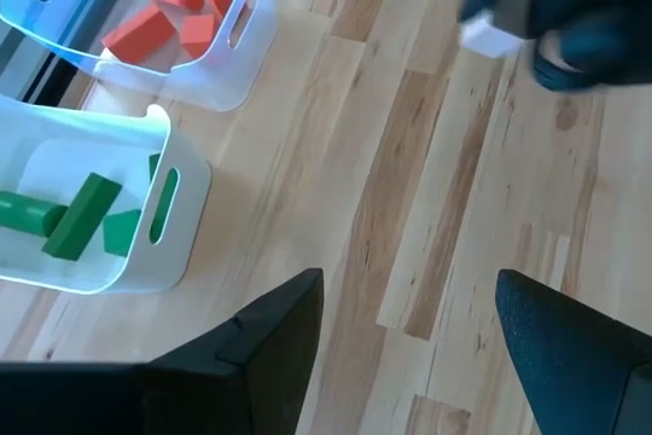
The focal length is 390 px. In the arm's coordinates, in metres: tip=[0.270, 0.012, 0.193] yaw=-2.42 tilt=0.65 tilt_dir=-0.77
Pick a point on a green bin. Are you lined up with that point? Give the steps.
Green bin: pixel (77, 230)
Spot straight below the gripper: (414, 322)
Offset right in the picture ≈ -0.281 m
Offset up in the picture ≈ 0.076 m
Picture right, in the arm's axes = (cos(yaw), sin(yaw)) = (cos(-2.42), sin(-2.42)) = (-0.751, -0.661)
Picture up, in the arm's axes = (-sin(yaw), cos(yaw)) = (0.661, -0.751)
Move = offset right · picture right + offset up · picture up = -0.281 · (-0.751, -0.661) + 0.076 · (0.661, -0.751) = (0.261, 0.129) m
Target = tip + move = (0.270, 0.012) + (0.261, 0.129) = (0.531, 0.141) m
Distance to move = √(0.261² + 0.129²) = 0.291 m
Lined up (within 0.02 m)? 0.291 ≥ 0.02, so no
